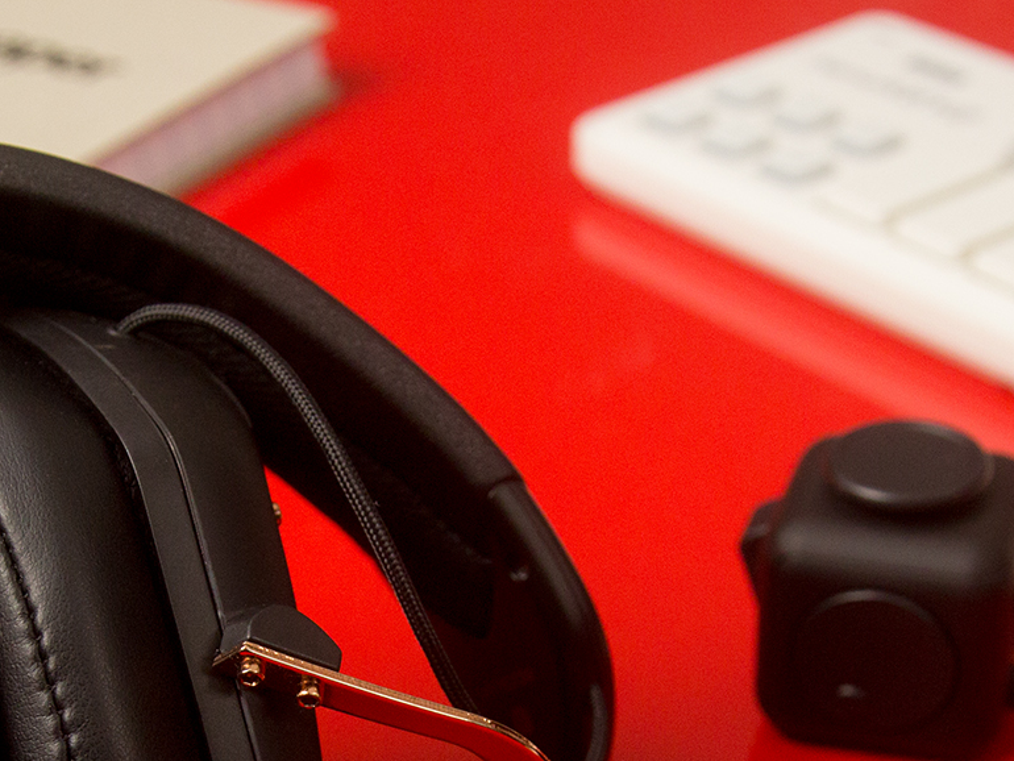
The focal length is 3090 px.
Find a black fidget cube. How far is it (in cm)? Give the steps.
Pixel: (898, 593)
Endpoints: (871, 751), (929, 423)
Size in pixels = sqrt((929 - 871)**2 + (751 - 423)**2) = 333 px
Physical size ~ 4.7 cm
Distance from the camera = focal length * physical size / size in pixels = 3090 * 4.7 / 333 = 43.6 cm
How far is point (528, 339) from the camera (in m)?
0.57
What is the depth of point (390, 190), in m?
0.63
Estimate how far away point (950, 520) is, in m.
0.43
